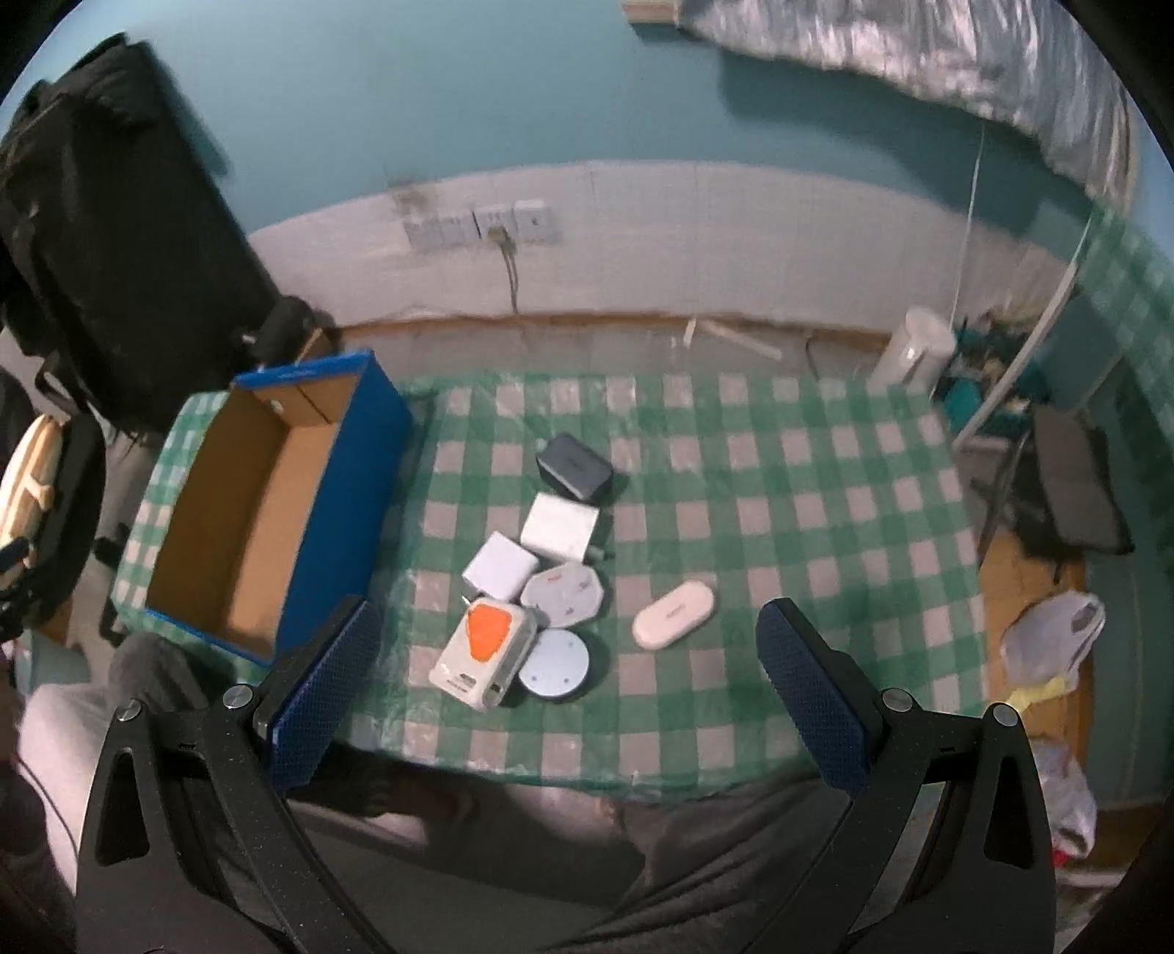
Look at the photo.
- Do you know how wide the white rectangular charger block at (560, 528) is?
a. 6.7 inches
b. 3.9 inches
c. 2.3 inches
- c.
- what depth is the white rectangular charger block at (560, 528) at
a. 15.5 inches
b. 3.4 inches
c. 5.7 inches
d. 9.3 inches
- a.
